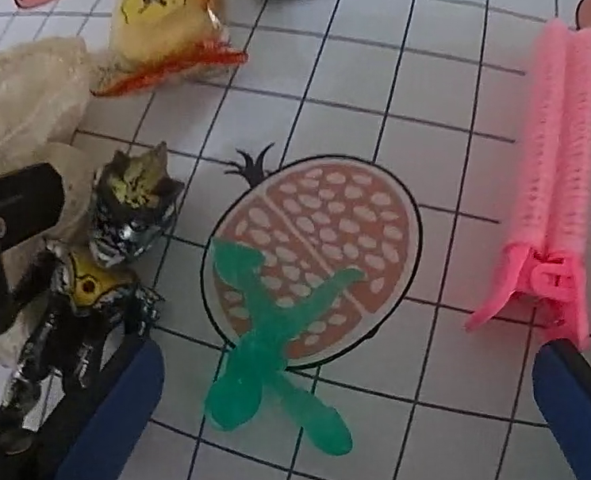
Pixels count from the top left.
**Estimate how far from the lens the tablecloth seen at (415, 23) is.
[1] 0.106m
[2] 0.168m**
2

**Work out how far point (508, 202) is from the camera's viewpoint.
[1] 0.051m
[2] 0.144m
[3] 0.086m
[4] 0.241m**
2

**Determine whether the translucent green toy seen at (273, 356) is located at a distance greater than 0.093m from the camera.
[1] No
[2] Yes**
2

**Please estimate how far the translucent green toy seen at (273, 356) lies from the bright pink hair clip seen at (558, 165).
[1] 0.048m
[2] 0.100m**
2

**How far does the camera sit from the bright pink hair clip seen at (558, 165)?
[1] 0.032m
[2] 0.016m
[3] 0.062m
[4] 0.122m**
4

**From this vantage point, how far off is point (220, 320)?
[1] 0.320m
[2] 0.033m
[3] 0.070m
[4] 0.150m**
4

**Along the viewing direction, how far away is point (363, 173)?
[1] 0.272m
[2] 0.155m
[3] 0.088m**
2

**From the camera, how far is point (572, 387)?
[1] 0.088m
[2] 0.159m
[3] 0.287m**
1

